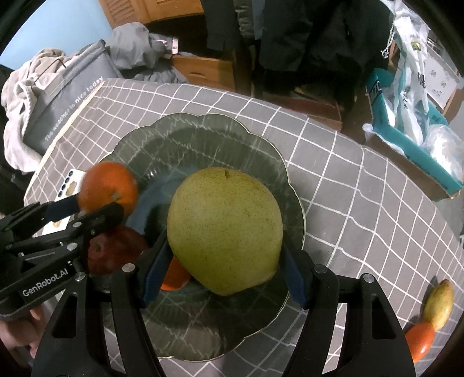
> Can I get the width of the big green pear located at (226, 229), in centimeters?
approximately 6.5 centimeters
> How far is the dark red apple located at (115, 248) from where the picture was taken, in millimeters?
approximately 130 millimeters
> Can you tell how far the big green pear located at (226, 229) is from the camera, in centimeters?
approximately 8.4 centimeters
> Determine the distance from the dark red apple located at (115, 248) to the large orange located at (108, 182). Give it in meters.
approximately 0.058 meters
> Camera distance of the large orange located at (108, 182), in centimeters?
approximately 13.6 centimeters
